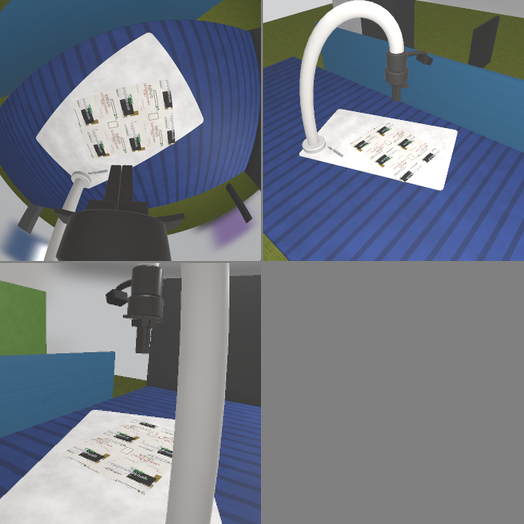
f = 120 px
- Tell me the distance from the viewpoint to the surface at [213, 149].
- 39.4 cm.
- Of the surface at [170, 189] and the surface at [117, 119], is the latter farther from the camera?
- No.
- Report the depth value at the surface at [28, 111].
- 32.6 cm.
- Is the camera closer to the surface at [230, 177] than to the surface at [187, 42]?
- No.
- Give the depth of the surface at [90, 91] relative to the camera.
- 30.8 cm.
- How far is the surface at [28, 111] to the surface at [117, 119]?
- 36.1 cm.
